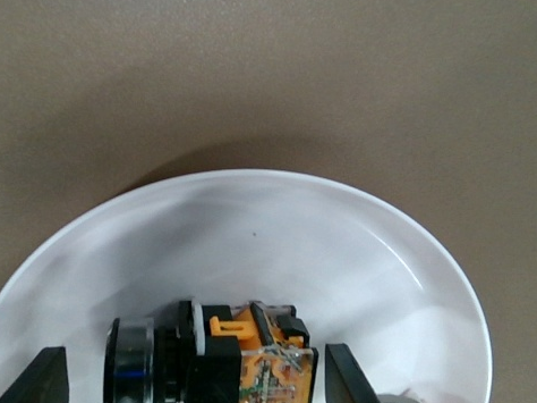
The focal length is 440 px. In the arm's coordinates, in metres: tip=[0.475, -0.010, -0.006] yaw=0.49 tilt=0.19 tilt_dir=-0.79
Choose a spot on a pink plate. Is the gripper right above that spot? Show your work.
Pink plate: at (233, 237)
Going straight down, the gripper lands at: (195, 353)
Gap right in the image ≈ 0.014 m
Gap up in the image ≈ 0.046 m
Image right, in the arm's axes = (cos(yaw), sin(yaw)) = (cos(0.49), sin(0.49)) = (0.882, 0.471)
Image up, in the arm's axes = (-sin(yaw), cos(yaw)) = (-0.471, 0.882)
Move = gap right × image right + gap up × image up = 0.014 × (0.882, 0.471) + 0.046 × (-0.471, 0.882) = (-0.009, 0.047) m
Target = tip + move = (0.475, -0.010) + (-0.009, 0.047) = (0.466, 0.037) m
Distance to move = √((-0.009)² + 0.047²) = 0.048 m
Lined up (within 0.02 m)? 0.048 ≥ 0.02, so no
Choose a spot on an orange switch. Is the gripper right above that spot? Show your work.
Orange switch: at (222, 374)
Going straight down, the gripper lands at: (195, 353)
Gap right in the image ≈ 0.009 m
Gap up in the image ≈ 0.011 m, ignoring height (the point only appears below the landing spot because of the viewpoint)
Image right, in the arm's axes = (cos(yaw), sin(yaw)) = (cos(0.49), sin(0.49)) = (0.882, 0.471)
Image up, in the arm's axes = (-sin(yaw), cos(yaw)) = (-0.471, 0.882)
Move = gap right × image right + gap up × image up = 0.009 × (0.882, 0.471) + 0.011 × (-0.471, 0.882) = (0.003, 0.014) m
Target = tip + move = (0.475, -0.010) + (0.003, 0.014) = (0.478, 0.004) m
Distance to move = √(0.003² + 0.014²) = 0.014 m
Lined up (within 0.02 m)? 0.014 < 0.02, so yes
